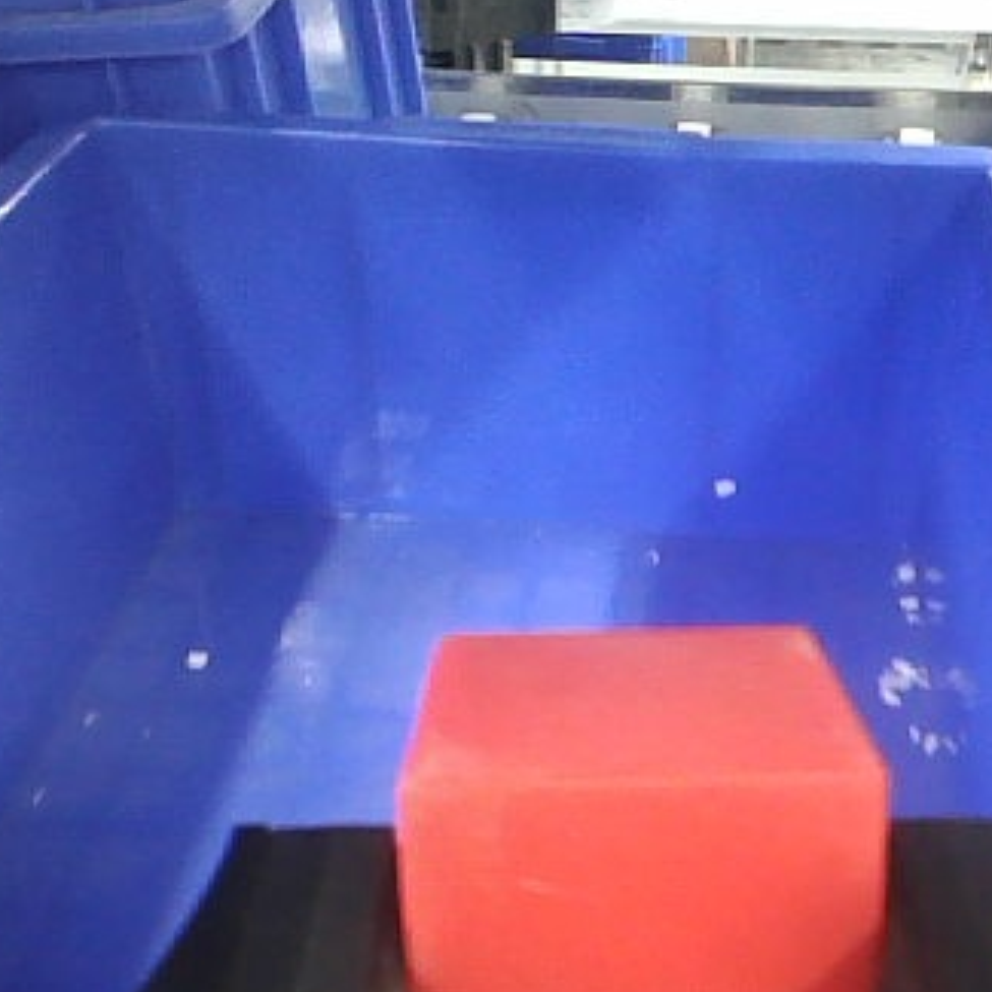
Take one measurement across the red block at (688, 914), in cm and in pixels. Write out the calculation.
Actual size ≈ 3.4 cm
Edges: (400, 923), (882, 908)
Apparent size = sqrt((882 - 400)^2 + (923 - 908)^2) = 482 px
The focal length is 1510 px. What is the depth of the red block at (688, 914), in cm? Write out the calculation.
Distance = focal length * actual size / apparent size = 1510 * 3.4 / 482 = 10.7 cm
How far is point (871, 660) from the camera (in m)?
0.560
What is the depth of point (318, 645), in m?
0.563
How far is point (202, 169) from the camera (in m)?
0.554
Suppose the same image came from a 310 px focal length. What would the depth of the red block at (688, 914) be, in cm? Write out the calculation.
Distance = focal length * actual size / apparent size = 310 * 3.4 / 482 = 2.2 cm
